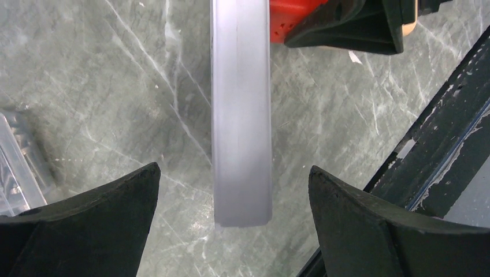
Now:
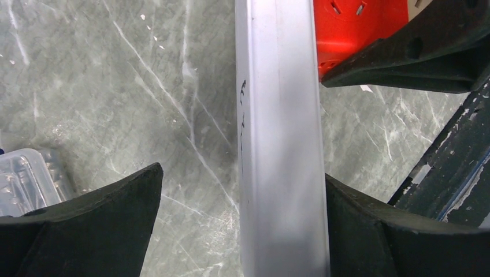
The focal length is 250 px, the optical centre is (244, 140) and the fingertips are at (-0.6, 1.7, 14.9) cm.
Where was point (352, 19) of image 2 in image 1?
out of view
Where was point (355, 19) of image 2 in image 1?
out of view
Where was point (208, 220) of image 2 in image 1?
[193, 193]
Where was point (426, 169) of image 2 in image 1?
[411, 144]
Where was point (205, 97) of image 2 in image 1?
[189, 62]
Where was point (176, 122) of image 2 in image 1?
[158, 88]
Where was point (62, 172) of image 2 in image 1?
[30, 138]
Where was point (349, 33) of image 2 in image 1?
out of view
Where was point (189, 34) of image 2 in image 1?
out of view
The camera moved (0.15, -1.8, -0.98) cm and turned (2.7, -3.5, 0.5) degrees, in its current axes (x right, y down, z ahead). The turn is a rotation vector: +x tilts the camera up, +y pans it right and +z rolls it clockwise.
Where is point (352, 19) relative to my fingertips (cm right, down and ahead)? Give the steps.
Same point in image 1: out of view, so can't triangulate
Estimated depth ≈ 13.1 cm
Right of the camera = (x - centre x) * depth / focal length = (352 - 244) * 13.1 / 250 = 5.7 cm
Down from the camera = (y - centre y) * depth / focal length = (19 - 140) * 13.1 / 250 = -6.3 cm
Offset = (right, down, depth) - fingertips = (5.7, -6.3, 13.1) - (-0.6, 1.7, 14.9) = (6.3, -8.0, -1.8) cm
If I closed now, would that point be between the fingertips? no
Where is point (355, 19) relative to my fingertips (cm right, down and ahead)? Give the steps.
Same point in image 1: out of view, so can't triangulate
Estimated depth ≈ 13.1 cm
Right of the camera = (x - centre x) * depth / focal length = (355 - 244) * 13.1 / 250 = 5.8 cm
Down from the camera = (y - centre y) * depth / focal length = (19 - 140) * 13.1 / 250 = -6.3 cm
Offset = (right, down, depth) - fingertips = (5.8, -6.3, 13.1) - (-0.6, 1.7, 14.9) = (6.4, -8.0, -1.8) cm
If I closed now, would that point be between the fingertips? no
